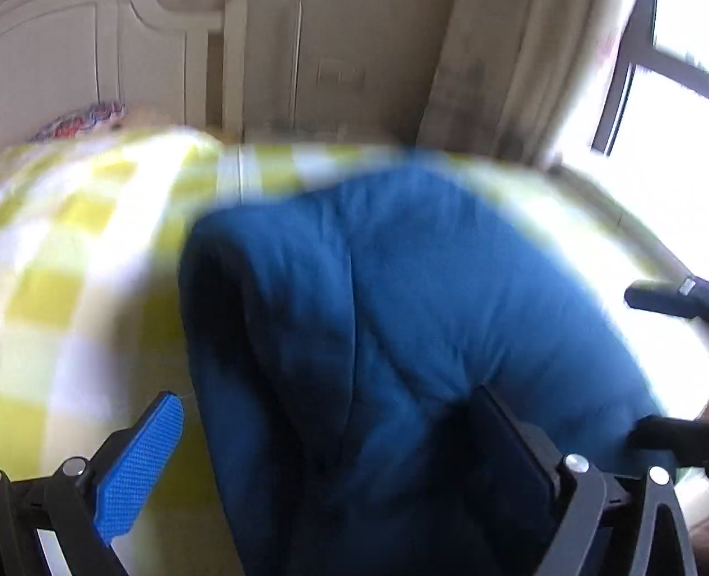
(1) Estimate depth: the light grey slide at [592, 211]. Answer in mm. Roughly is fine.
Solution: I can't answer that: there isn't a light grey slide in the photo.
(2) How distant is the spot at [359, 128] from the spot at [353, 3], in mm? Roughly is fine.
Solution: 488mm.
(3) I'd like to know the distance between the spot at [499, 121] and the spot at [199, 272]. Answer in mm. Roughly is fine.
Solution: 983mm.
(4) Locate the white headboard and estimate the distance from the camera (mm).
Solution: [74, 57], 641mm
